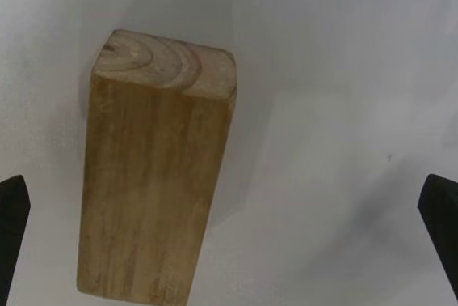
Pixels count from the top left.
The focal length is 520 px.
Input: One statement says the oblong block at (153, 175) is right of the image centre; another says it is left. Which should be rejected, the first or the second?
Output: The first
Input: Suppose the image is cut down the middle and the two halves trade places. Would the oblong block at (153, 175) then sit in the right-hand half?
Output: Yes
